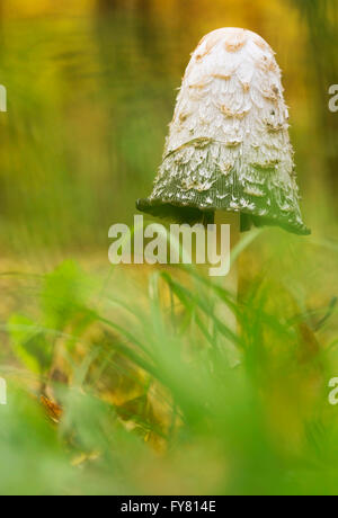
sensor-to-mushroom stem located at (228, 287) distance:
406 millimetres
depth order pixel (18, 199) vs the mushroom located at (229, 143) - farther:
pixel (18, 199)
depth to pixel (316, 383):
259 millimetres
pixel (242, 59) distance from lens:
397 millimetres
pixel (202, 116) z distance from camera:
396 millimetres
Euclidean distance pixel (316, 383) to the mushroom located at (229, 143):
159 millimetres
